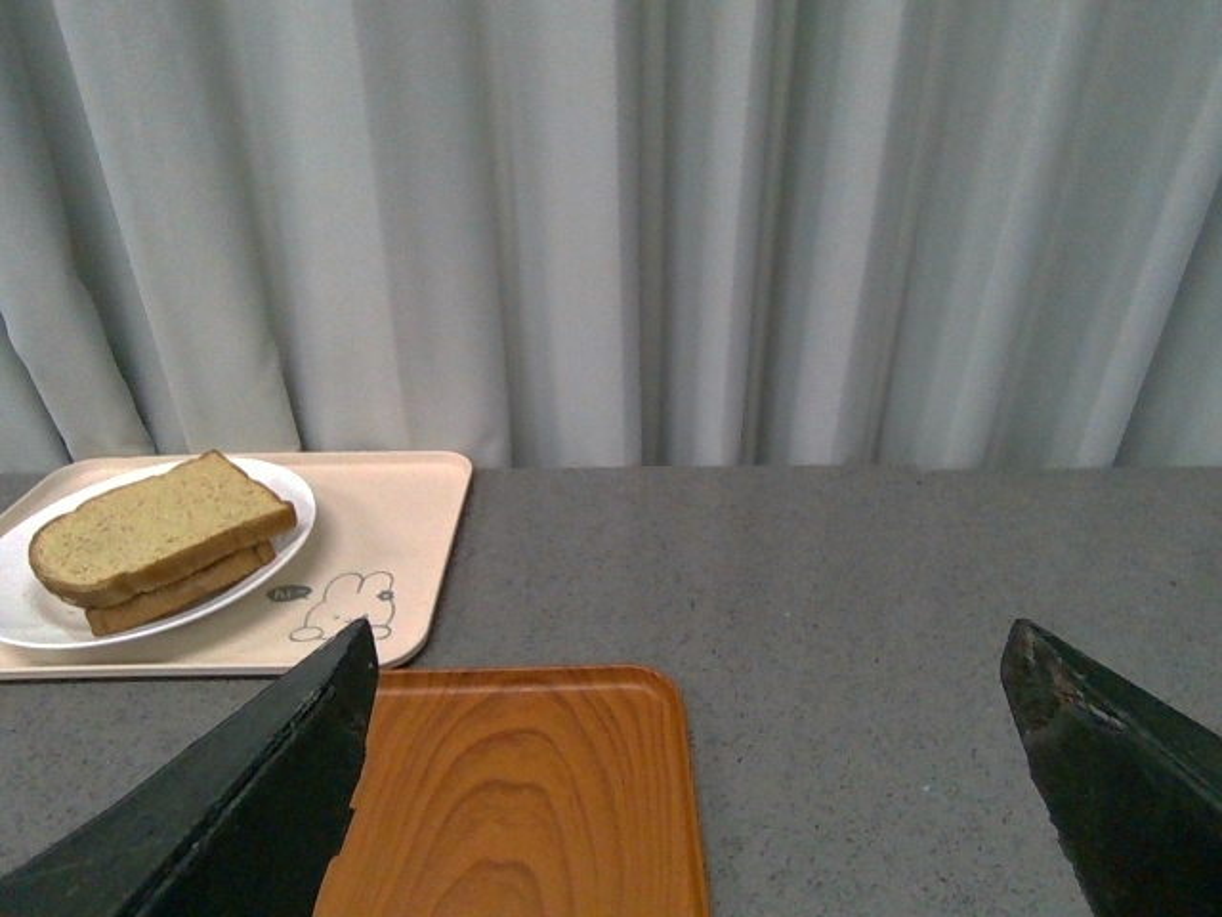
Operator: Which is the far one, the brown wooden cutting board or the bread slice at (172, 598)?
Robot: The bread slice.
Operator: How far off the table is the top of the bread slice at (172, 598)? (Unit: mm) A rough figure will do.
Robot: 46 mm.
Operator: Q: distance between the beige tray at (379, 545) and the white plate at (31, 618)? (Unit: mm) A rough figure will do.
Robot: 234 mm.
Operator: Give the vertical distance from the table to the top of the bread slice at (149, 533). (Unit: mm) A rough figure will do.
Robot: 75 mm.
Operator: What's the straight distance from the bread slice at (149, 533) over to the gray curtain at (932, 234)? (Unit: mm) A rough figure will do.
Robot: 643 mm.
